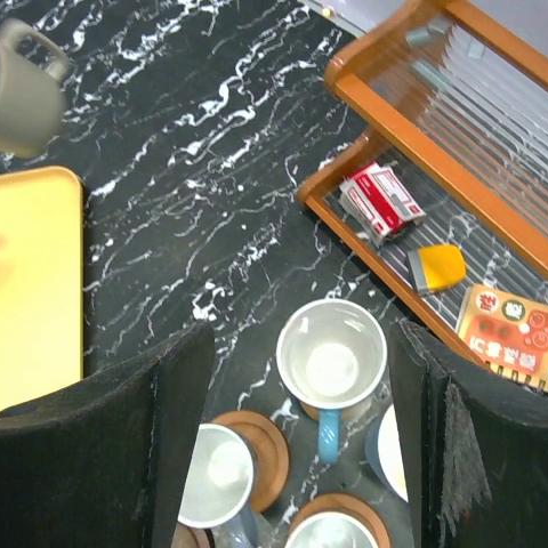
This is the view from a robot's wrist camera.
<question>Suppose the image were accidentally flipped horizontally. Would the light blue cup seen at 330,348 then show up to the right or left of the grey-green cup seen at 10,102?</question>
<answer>left</answer>
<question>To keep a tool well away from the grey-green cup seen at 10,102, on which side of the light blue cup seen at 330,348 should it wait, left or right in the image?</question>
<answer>right</answer>
